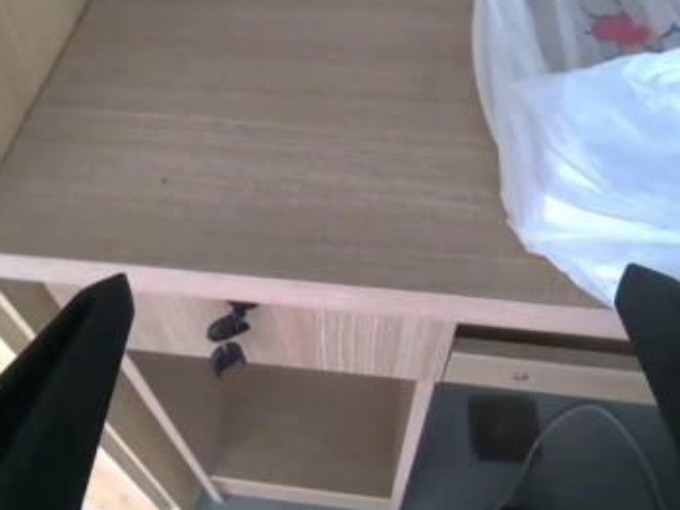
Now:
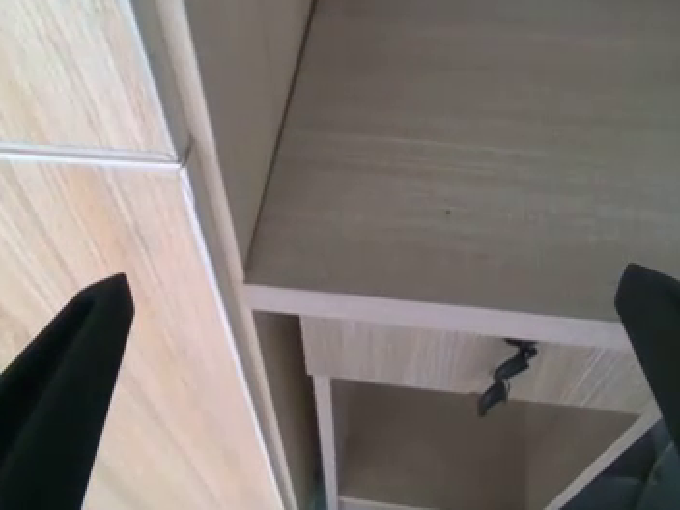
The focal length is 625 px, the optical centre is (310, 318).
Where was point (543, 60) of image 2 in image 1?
[300, 38]
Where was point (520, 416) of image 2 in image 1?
[396, 397]
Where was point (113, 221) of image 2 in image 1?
out of view
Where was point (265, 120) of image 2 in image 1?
out of view
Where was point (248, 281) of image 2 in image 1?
out of view
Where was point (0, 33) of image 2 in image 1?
out of view
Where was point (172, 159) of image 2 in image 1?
out of view
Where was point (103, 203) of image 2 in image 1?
out of view
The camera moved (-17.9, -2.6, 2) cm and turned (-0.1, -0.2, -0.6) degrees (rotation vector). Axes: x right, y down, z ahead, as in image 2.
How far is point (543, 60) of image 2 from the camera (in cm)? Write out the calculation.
Match in image 1: (300, 38)
Lens distortion: small
With the camera's turn undone = (300, 38) rotated by (0.1, 0.2, 0.6) degrees = (305, 37)
Parallax in x = 305 - 543 = -238 px
Pixels from centre = 305 - 310 = -5 px
Depth = (focal length * move right - pixels from centre * move ahead) / parallax = (625 * (-17.9) - (-5) * 2) / (-238) = (-11187.5 - (-10)) / (-238) = -11177.5 / (-238) = 47.0 cm
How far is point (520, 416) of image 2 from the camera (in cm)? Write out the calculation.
Match in image 1: (396, 397)
Lens distortion: small
With the camera's turn undone = (396, 397) rotated by (0.1, 0.2, 0.6) degrees = (397, 397)
Parallax in x = 397 - 520 = -123 px
Pixels from centre = 397 - 310 = 87 px
Depth = (focal length * move right - pixels from centre * move ahead) / parallax = (625 * (-17.9) - 87 * 2) / (-123) = (-11187.5 - 174) / (-123) = -11361.5 / (-123) = 92.4 cm
